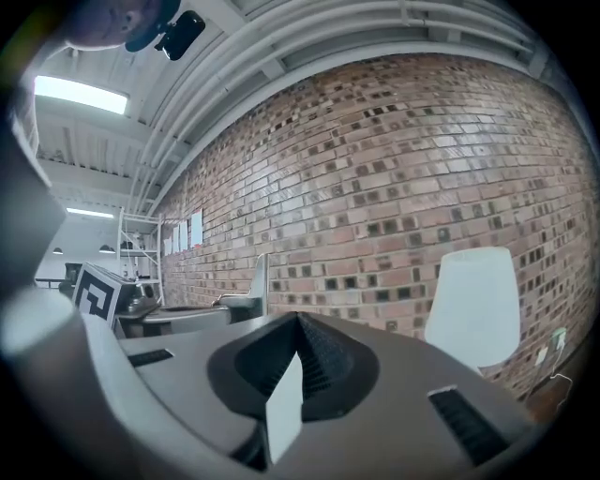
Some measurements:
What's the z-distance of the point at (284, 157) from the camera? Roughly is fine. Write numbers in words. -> Sixty-seven centimetres
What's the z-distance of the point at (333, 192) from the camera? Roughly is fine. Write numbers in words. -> Fifty-four centimetres
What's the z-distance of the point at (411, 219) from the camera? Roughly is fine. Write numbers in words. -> Forty-one centimetres
